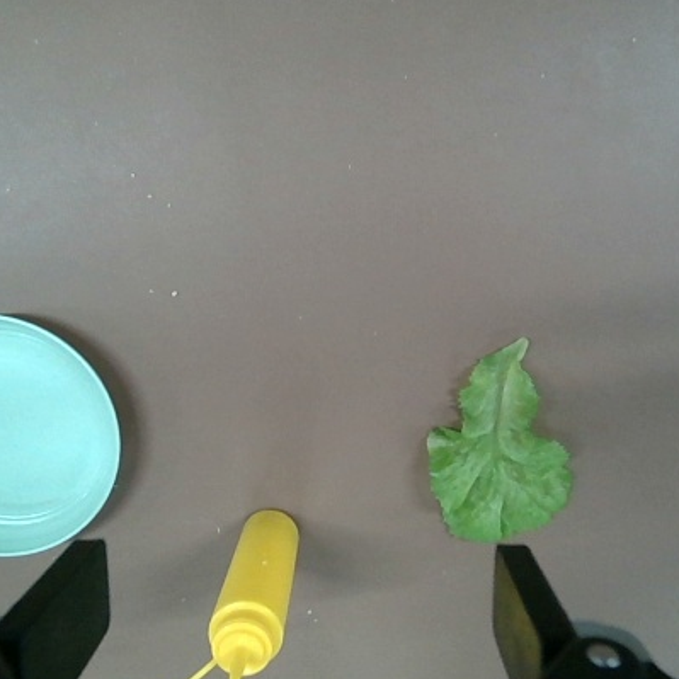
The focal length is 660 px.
Is the yellow squeeze bottle inside 19 centimeters of the manipulator's finger tips? Reply YES or NO. -> NO.
how far r the fingers from the lettuce leaf -> 40.1 centimeters.
